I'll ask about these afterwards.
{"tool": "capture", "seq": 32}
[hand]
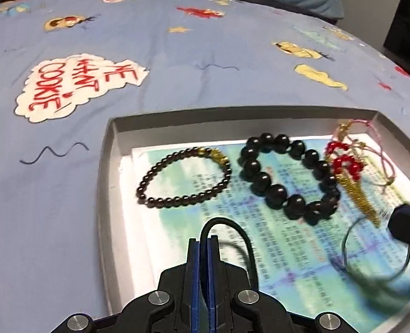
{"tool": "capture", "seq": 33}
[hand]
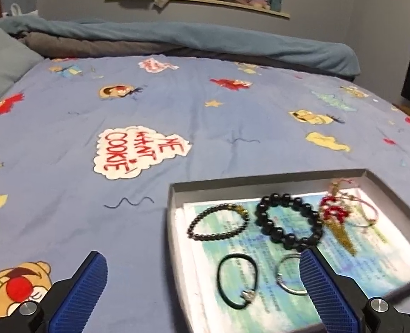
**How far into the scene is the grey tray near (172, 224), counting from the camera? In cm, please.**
roughly 25.0 centimetres

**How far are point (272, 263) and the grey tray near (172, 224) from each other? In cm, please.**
roughly 10.6 centimetres

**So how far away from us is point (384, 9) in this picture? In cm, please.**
roughly 153.3 centimetres

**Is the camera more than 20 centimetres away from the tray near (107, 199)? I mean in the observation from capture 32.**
no

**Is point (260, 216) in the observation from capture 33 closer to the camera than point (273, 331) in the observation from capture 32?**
no

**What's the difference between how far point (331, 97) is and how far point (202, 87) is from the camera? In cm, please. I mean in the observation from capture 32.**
roughly 5.4 centimetres

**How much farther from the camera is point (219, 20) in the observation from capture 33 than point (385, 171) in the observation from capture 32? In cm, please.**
179.6 centimetres

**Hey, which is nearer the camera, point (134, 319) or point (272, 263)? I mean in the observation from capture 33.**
point (134, 319)

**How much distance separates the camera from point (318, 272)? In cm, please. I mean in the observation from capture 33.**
roughly 9.0 centimetres

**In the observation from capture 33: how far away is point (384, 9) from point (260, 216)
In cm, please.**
roughly 239.6 centimetres

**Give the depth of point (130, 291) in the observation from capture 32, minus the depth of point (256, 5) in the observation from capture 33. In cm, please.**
-196.1 centimetres

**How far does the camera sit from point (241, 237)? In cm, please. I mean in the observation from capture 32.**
roughly 15.6 centimetres

